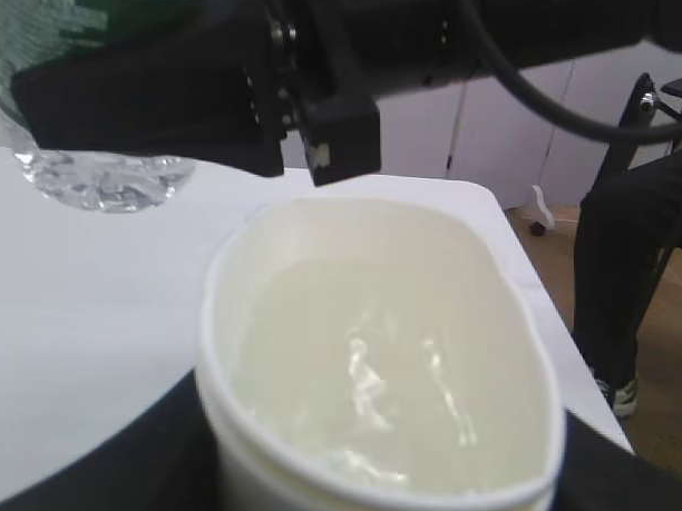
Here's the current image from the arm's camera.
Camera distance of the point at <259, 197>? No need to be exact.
0.48 m.

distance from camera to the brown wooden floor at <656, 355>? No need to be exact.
1.46 m.

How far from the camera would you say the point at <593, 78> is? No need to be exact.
1.64 m.

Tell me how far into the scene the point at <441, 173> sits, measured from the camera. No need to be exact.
1.71 m.

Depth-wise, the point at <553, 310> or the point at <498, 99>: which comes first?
The point at <553, 310>.

